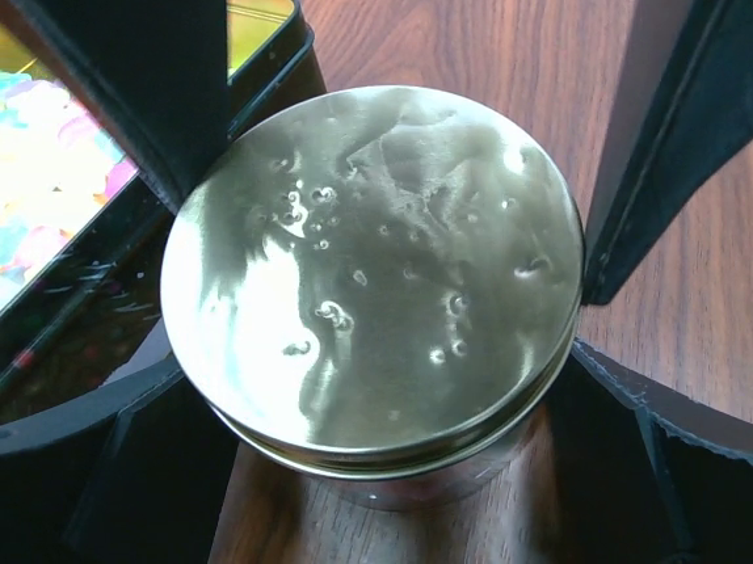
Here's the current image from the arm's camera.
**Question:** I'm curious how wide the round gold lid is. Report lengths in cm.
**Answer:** 7.8

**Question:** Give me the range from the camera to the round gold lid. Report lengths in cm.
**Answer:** 9.5

